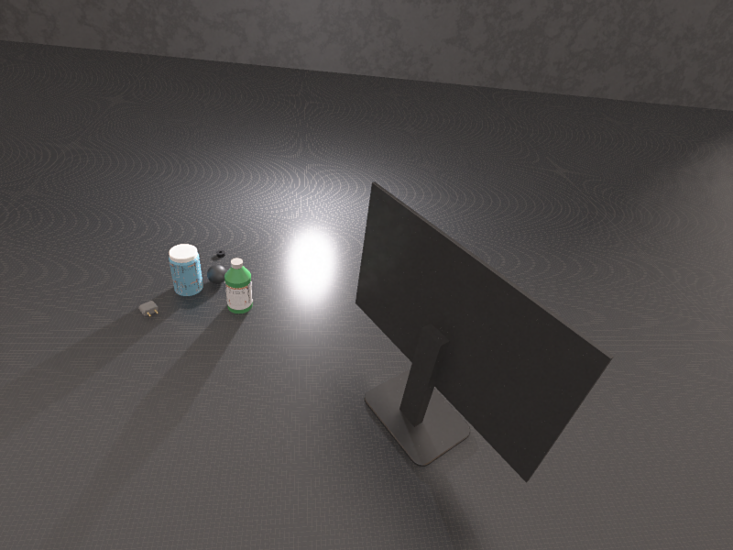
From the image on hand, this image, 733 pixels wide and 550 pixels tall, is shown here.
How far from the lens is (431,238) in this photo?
0.820 m

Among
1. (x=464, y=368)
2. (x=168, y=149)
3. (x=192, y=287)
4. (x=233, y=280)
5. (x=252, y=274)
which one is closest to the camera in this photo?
(x=464, y=368)

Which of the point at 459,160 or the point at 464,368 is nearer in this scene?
the point at 464,368

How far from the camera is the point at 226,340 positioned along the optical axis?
45.65 inches

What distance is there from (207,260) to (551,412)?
1.089 m

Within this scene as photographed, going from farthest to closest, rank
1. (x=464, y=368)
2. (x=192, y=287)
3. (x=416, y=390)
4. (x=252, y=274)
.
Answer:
(x=252, y=274) → (x=192, y=287) → (x=416, y=390) → (x=464, y=368)

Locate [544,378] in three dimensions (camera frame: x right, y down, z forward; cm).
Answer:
(27.8, 16.1, 69.8)

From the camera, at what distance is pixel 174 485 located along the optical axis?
0.860 metres

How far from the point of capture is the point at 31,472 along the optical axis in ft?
2.780

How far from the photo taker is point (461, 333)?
828mm

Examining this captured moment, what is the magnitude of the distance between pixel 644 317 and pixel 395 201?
105.5cm

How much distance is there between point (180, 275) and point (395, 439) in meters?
0.712

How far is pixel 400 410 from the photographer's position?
1040mm

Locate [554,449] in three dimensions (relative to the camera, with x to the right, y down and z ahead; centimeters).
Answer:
(43.1, 39.9, 102.1)

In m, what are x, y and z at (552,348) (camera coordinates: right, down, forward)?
(0.278, 0.111, 0.670)

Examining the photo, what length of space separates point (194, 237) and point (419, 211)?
33.95 inches

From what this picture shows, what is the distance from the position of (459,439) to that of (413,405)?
0.132 m

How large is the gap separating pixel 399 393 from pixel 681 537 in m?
0.629

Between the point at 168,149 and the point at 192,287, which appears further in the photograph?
the point at 168,149

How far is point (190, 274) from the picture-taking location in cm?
122.2

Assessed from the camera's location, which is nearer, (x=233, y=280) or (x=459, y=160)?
(x=233, y=280)

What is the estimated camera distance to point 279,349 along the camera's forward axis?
1157mm

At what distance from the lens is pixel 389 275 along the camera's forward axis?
0.964 m
